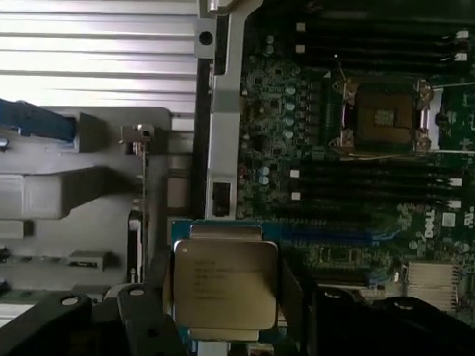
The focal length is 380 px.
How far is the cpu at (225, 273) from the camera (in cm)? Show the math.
Physical size ~ 3.3 cm
Edges: (225, 240), (225, 329)
Size in pixels = 329 - 240 = 89 px
Depth = focal length * physical size / size in pixels = 380 * 3.3 / 89 = 14.1 cm
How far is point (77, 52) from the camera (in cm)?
39.4
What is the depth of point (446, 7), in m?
0.321
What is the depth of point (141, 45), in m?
0.390
